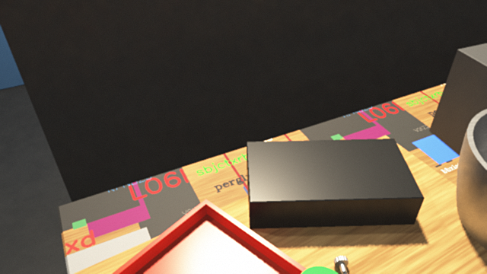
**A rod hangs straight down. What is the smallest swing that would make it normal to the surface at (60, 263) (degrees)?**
0 deg.

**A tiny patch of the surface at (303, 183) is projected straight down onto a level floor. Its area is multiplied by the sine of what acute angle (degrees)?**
90 deg.

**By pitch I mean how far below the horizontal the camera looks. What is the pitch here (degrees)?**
39 deg.

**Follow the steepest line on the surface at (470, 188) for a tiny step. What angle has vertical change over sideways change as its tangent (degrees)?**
81 deg.

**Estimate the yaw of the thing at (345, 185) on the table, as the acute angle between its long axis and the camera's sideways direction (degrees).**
2 deg.

